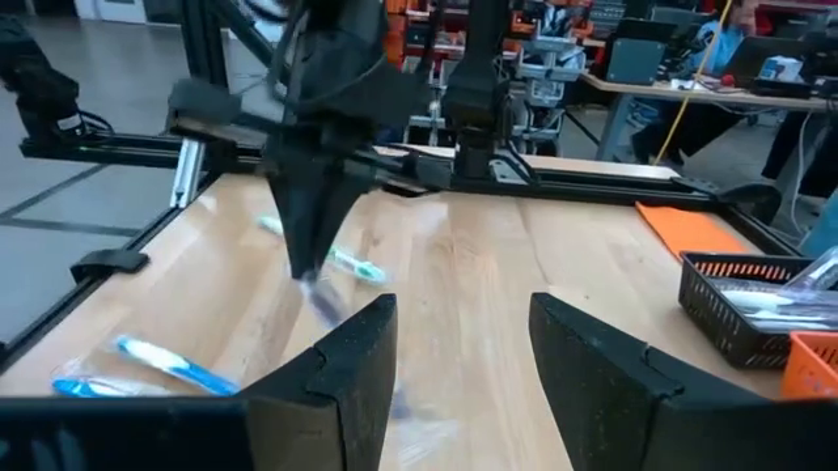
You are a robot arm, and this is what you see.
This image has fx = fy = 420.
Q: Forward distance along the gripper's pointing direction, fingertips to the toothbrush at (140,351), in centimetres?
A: About 16.5 cm.
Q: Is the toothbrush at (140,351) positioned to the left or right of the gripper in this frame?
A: Left.
